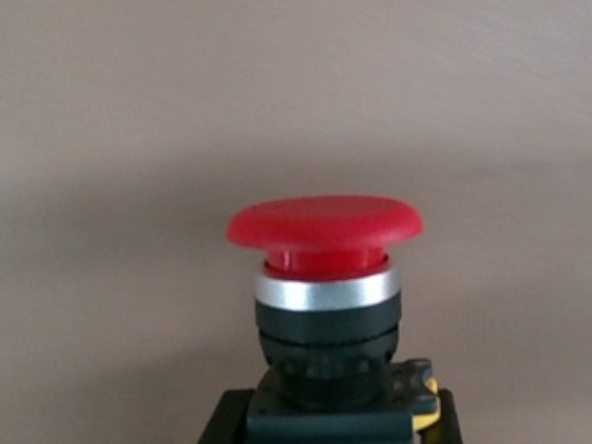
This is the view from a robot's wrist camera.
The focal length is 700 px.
Give the 3D distance separating the point at column 349, row 234 and the point at column 515, row 191. Answer in a sentence.
The real-world distance between the point at column 349, row 234 and the point at column 515, row 191 is approximately 0.096 meters.
what depth is the point at column 394, row 358 at
Answer in a sentence.
The point at column 394, row 358 lies at roughly 0.219 meters from the camera.
Distance of the point at column 580, row 42 from the lens? Answer in a sentence.
The camera is separated from the point at column 580, row 42 by 0.198 meters.
